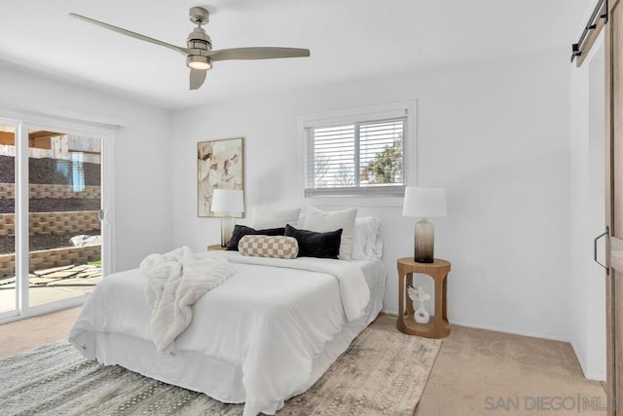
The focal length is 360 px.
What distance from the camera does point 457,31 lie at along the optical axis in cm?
273

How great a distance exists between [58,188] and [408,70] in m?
3.85

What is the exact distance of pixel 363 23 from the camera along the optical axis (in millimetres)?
2615

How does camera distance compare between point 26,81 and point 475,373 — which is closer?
point 475,373

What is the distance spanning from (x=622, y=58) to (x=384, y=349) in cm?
228

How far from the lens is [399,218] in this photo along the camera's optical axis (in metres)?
3.63

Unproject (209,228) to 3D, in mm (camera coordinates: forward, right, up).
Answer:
(4840, -1359, -273)

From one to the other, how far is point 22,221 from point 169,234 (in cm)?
179

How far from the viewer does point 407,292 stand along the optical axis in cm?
348

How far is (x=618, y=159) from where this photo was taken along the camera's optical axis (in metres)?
1.58

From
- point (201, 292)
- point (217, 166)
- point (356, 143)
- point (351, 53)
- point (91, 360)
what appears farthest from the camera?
point (217, 166)

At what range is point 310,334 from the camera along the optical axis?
2164 millimetres

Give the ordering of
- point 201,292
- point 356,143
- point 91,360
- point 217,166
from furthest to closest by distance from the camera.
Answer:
point 217,166 → point 356,143 → point 91,360 → point 201,292

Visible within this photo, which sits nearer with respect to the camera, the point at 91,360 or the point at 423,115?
the point at 91,360

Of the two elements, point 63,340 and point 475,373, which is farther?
point 63,340

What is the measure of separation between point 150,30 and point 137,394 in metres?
2.48

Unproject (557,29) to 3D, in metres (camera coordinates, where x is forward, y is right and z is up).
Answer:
(2.69, 1.83, 1.32)

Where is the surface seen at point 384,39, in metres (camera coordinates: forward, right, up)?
(2.87, 0.58, 1.33)

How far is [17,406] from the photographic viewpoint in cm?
205

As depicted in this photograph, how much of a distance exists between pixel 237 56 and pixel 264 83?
5.14 feet

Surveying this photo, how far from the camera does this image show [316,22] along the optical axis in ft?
8.47

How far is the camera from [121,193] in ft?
14.6

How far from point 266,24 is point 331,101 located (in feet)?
4.89
